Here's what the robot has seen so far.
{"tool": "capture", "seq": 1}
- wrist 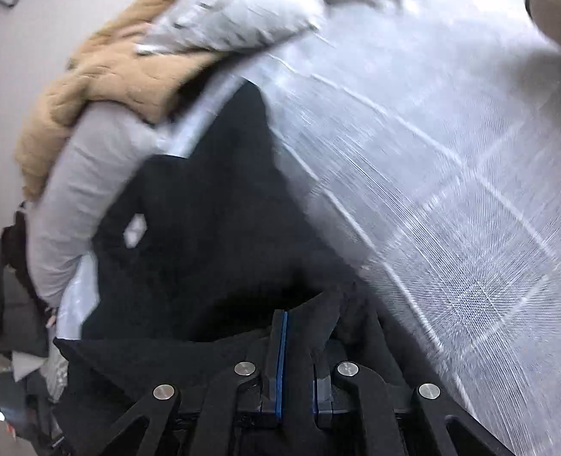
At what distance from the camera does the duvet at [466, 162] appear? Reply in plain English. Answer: I'd say 0.125 m.
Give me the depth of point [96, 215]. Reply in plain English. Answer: Close to 0.493 m.
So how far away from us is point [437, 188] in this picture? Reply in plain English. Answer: Roughly 0.133 m.
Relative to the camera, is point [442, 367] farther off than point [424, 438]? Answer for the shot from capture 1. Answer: Yes.
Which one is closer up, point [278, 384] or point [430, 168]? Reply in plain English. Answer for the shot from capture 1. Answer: point [278, 384]
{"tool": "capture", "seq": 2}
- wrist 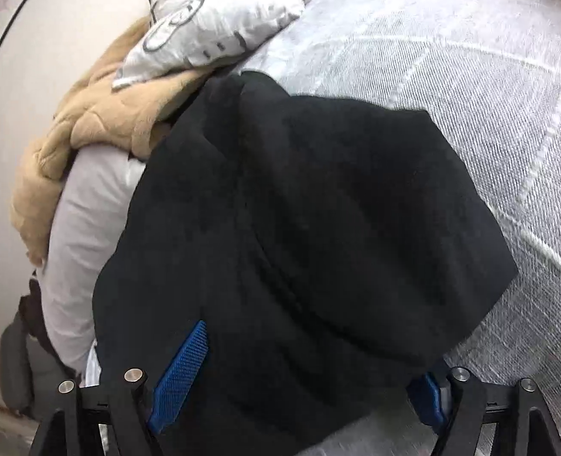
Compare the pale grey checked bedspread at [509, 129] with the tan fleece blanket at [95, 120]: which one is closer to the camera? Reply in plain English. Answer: Should be the pale grey checked bedspread.
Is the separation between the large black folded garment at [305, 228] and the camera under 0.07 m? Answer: No.
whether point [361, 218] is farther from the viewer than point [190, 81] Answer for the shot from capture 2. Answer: No.
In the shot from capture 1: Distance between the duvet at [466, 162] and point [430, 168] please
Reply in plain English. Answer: ~0.024 m
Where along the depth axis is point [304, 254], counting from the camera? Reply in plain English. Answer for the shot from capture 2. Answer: I'd say 0.104 m.
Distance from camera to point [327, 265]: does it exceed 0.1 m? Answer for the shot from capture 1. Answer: Yes.
